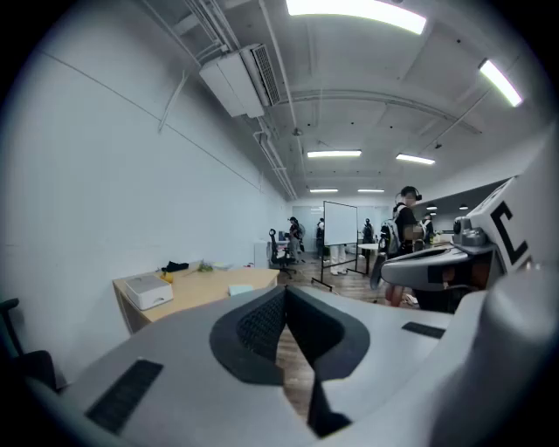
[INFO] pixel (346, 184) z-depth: 18.3 feet.
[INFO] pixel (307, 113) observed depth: 7.9 feet.
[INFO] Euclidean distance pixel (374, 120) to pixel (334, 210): 8.1 feet.
